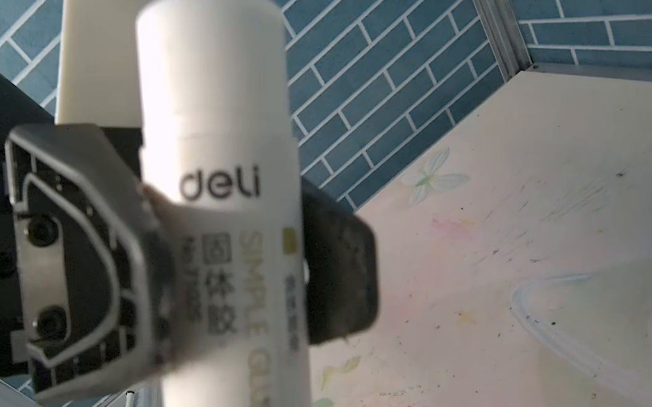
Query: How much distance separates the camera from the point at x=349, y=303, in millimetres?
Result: 68
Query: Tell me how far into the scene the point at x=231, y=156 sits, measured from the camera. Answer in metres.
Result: 0.060
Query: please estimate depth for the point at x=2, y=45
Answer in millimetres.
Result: 509
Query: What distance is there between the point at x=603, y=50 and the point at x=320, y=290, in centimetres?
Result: 71.5
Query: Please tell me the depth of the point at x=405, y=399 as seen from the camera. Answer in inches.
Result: 16.6
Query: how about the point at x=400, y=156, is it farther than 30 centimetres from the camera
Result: Yes
